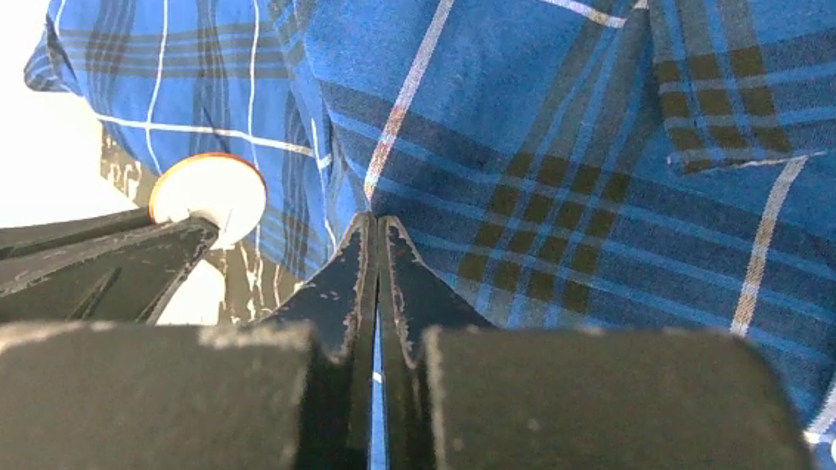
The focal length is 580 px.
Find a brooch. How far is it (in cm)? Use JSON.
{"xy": [209, 197], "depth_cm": 21.2}
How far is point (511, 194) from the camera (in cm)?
16.0
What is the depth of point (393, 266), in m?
0.10
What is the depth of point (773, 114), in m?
0.13
